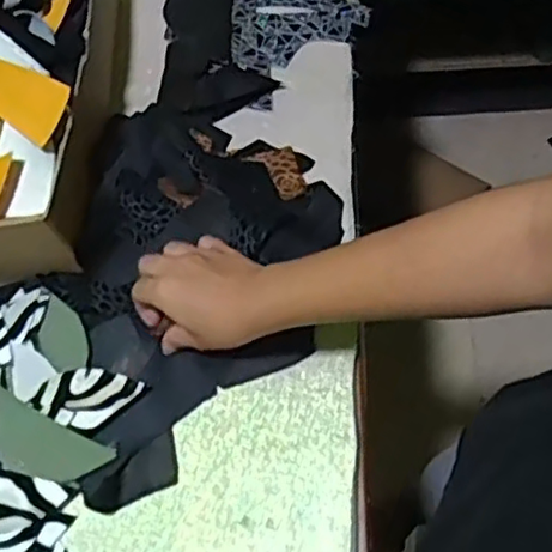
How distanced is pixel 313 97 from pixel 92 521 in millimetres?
394

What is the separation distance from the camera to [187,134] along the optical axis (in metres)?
0.67

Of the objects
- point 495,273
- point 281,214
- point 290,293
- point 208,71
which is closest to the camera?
point 495,273

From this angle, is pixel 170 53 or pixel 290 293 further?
pixel 170 53

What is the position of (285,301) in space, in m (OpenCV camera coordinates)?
(0.007, 0.014, 0.503)

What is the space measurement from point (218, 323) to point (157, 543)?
0.520ft

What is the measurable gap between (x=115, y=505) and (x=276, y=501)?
11.3 centimetres

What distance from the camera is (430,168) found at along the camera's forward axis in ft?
4.44

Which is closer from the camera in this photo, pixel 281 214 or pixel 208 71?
pixel 281 214

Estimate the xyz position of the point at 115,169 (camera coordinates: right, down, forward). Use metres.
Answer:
(-0.135, -0.092, 0.635)

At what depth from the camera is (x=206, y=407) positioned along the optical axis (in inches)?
23.27

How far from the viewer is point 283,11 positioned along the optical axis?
2.353ft

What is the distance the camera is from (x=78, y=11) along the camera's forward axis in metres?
0.63

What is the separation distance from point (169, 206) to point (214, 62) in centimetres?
15.9

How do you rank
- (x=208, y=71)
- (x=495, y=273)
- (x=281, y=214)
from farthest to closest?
(x=208, y=71)
(x=281, y=214)
(x=495, y=273)

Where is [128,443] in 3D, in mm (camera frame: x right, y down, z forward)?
(-106, 118, 580)

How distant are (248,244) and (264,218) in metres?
0.03

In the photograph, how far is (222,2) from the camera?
2.373 feet

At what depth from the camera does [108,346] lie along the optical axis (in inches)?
23.53

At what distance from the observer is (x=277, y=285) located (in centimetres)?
50.8

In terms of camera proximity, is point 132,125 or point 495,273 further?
point 132,125

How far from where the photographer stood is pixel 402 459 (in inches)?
46.92

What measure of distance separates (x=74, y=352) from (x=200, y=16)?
0.34 m
